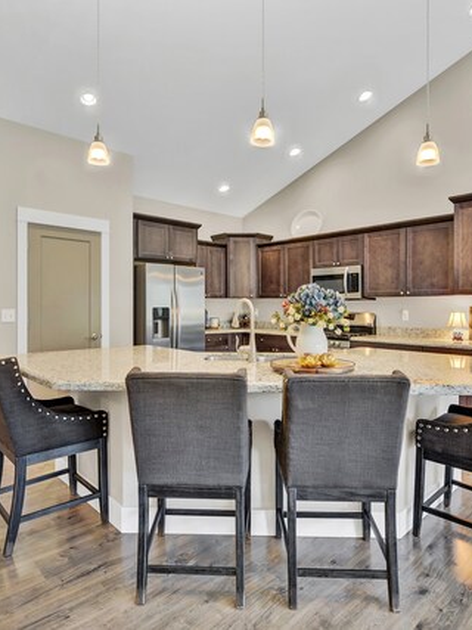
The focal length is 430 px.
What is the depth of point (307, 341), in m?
2.479
